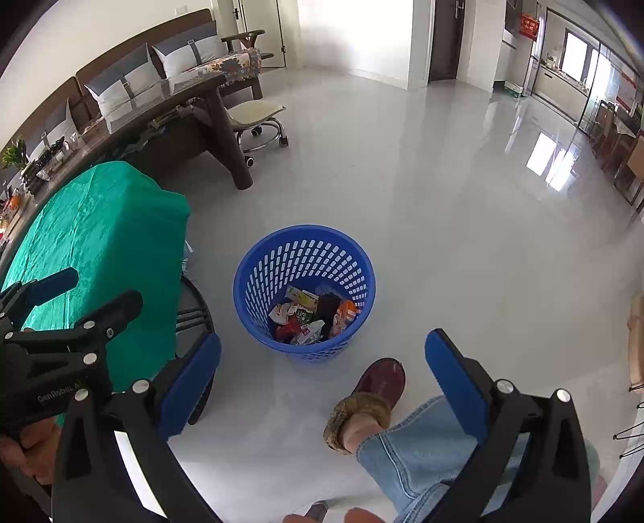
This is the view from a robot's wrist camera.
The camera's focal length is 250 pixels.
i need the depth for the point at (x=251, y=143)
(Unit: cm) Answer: about 112.8 centimetres
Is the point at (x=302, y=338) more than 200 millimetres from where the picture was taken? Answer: yes
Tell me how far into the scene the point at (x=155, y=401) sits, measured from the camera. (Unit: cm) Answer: about 6.0 centimetres
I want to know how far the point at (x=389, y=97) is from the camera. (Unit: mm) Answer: about 1501 millimetres
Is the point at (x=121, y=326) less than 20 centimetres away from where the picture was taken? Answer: yes
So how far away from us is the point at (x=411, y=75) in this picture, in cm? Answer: about 150.7 centimetres
